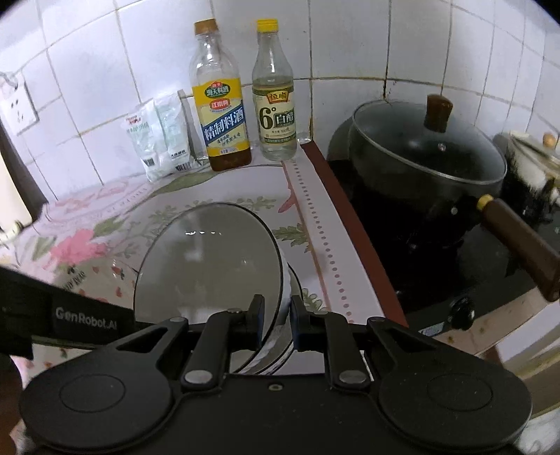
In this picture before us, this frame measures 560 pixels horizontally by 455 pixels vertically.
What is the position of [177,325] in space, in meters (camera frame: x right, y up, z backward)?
(-0.034, -0.029, -0.083)

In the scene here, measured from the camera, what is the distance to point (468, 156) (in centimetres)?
25.3

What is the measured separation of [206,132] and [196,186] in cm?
9.1

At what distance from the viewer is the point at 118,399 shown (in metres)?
0.042

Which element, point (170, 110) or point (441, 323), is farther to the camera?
point (170, 110)

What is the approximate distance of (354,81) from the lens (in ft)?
1.298

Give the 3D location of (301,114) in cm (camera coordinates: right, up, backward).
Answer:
(4.9, 24.0, -44.2)

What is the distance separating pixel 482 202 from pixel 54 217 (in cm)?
72.0

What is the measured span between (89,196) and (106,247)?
0.195m

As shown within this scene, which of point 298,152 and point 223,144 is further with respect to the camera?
point 298,152

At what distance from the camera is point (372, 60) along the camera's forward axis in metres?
0.363

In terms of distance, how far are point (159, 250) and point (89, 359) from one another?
0.396 feet

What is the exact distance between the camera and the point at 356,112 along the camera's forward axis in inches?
13.63

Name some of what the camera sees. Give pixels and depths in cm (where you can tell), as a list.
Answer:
- lidded black pot (427, 154): 25.5 cm
- wooden handle (518, 242)

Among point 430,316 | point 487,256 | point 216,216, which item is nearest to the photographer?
point 216,216

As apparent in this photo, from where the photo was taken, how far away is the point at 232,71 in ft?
1.049

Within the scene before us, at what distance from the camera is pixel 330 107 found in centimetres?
43.5

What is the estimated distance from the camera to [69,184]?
1.439ft
